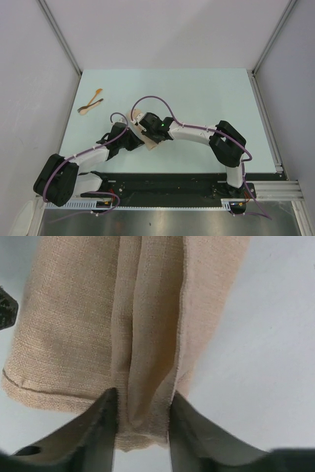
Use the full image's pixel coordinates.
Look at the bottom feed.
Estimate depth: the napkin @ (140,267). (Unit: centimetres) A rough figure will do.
15

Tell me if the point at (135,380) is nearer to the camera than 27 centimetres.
Yes

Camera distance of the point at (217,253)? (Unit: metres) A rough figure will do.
0.16

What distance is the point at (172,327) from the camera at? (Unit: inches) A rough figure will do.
6

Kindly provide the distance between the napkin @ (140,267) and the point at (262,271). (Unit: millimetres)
85

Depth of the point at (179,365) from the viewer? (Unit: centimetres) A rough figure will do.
15

